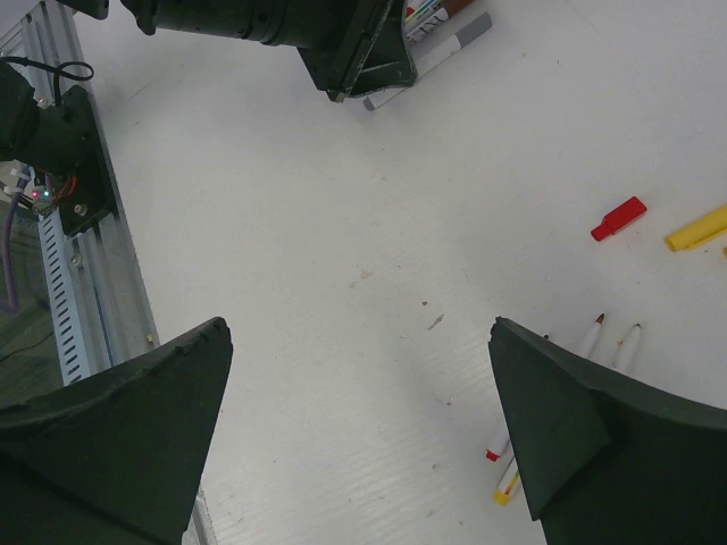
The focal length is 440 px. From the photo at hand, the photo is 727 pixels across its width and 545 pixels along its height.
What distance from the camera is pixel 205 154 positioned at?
1.454 feet

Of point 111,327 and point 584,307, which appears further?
point 111,327

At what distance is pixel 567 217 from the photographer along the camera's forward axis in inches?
11.97

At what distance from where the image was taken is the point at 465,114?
0.350 m

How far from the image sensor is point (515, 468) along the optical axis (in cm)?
27.3

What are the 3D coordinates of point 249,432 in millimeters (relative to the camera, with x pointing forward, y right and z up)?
(352, -93, -125)

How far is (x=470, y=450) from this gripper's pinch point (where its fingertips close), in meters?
0.186

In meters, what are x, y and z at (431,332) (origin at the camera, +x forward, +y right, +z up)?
(0.319, 0.047, -0.041)

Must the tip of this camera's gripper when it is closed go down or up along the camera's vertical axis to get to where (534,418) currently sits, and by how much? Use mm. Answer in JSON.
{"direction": "down", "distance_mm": 18}

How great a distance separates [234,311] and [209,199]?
0.119m

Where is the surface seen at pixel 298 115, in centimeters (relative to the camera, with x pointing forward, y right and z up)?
(41.2, -6.3, 15.0)

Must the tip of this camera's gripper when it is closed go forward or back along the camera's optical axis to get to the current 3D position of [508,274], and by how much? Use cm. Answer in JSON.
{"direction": "forward", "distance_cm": 16.0}

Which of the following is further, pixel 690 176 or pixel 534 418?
pixel 690 176

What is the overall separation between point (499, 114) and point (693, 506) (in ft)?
1.068

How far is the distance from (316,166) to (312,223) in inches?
2.11

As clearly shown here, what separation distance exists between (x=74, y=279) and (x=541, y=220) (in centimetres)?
46.7

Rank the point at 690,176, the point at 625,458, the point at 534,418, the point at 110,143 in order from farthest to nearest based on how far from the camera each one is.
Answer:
the point at 110,143 > the point at 690,176 > the point at 534,418 > the point at 625,458

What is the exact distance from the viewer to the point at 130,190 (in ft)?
1.543

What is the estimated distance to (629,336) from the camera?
270mm

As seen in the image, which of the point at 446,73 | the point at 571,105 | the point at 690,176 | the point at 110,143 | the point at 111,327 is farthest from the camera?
the point at 110,143

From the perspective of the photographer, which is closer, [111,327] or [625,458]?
[625,458]

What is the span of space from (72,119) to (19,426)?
23.38 inches

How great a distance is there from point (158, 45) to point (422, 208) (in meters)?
0.396

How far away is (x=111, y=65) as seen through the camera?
1.759 ft

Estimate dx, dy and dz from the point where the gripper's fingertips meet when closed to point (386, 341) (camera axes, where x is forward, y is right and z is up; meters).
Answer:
(0.180, 0.017, -0.031)

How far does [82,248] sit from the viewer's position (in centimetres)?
47.8

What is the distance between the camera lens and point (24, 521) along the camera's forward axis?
6.3 cm
